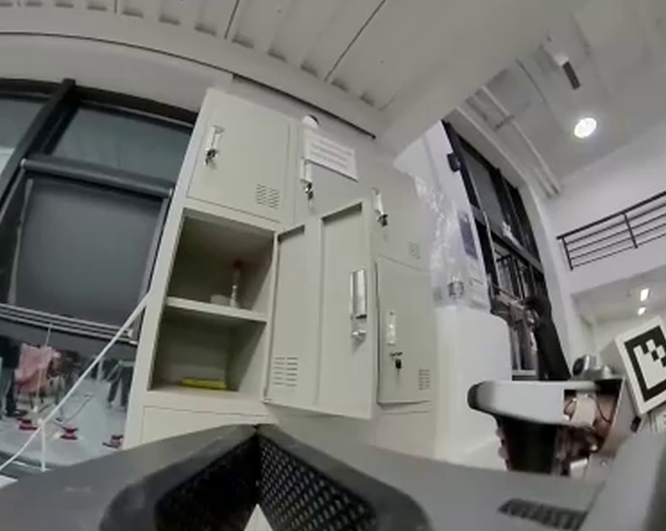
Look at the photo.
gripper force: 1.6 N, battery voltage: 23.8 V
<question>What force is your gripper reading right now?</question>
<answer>My gripper force reading is 1.6 N.</answer>
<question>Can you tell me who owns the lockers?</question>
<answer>I can't tell from the photo.</answer>
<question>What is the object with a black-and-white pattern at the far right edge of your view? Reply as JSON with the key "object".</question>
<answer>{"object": "fiducial marker"}</answer>
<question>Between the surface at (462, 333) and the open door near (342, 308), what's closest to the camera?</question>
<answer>the open door near (342, 308)</answer>
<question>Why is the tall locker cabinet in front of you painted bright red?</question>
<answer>The locker cabinet isn't red; it's a pale grey or off-white.</answer>
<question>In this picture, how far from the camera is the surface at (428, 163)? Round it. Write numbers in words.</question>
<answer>ninety-seven inches</answer>
